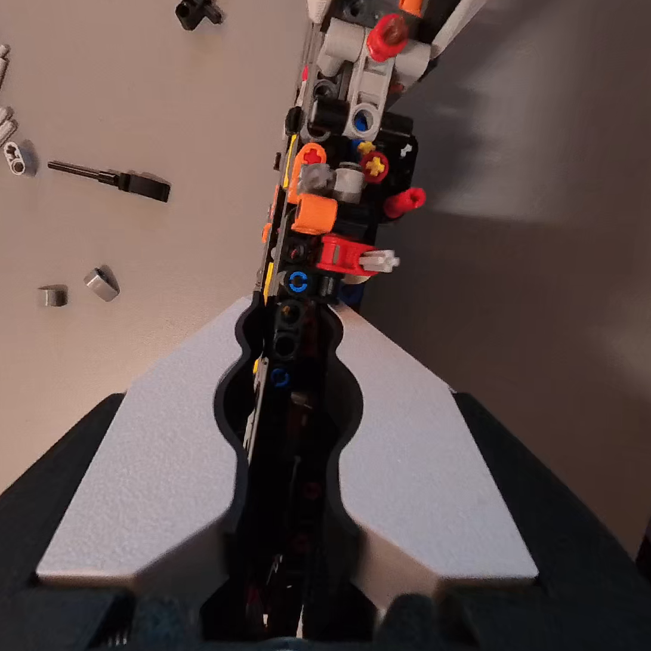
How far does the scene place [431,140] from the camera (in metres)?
0.21

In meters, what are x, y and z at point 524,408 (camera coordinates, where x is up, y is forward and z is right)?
(-0.037, 0.217, 0.087)

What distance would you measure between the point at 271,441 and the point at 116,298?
143 mm

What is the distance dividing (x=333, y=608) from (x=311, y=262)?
81mm

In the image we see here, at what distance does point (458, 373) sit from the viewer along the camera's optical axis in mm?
218

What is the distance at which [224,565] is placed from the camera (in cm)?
7.0

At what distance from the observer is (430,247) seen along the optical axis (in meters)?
0.22

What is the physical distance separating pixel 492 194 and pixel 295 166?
0.400 feet

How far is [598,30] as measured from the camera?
207 mm

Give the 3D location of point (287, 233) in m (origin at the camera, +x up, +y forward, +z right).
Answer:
(0.022, 0.118, -0.010)

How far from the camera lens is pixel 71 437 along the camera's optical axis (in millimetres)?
80

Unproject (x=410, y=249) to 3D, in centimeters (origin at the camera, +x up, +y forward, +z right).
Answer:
(3.3, 21.6, 3.7)

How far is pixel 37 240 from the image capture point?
0.23 metres

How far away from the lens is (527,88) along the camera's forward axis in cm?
21.0

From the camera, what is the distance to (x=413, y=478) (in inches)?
3.01
